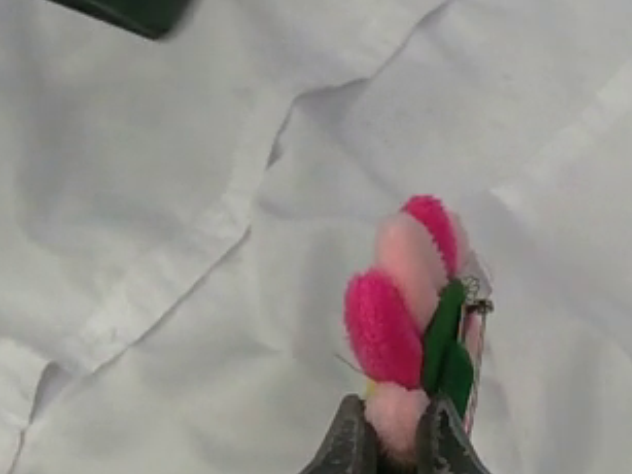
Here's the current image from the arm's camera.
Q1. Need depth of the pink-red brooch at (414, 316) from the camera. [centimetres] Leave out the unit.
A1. 13.4

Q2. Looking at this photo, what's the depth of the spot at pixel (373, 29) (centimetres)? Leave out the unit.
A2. 46.9

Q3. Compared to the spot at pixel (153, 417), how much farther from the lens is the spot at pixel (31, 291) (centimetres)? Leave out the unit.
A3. 5.5

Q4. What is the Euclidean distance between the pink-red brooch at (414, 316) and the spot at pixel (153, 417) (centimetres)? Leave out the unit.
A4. 22.9

